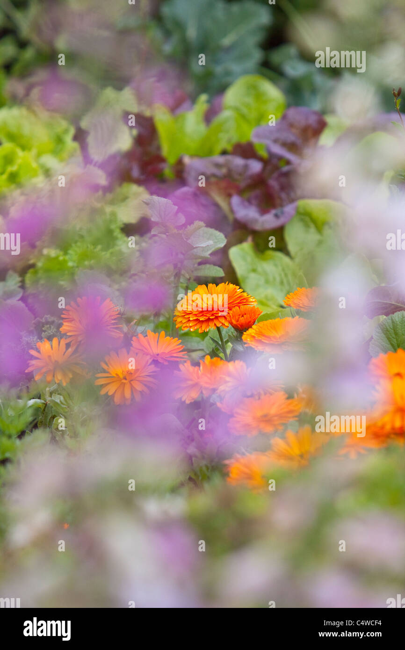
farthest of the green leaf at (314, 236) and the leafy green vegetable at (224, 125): leafy green vegetable
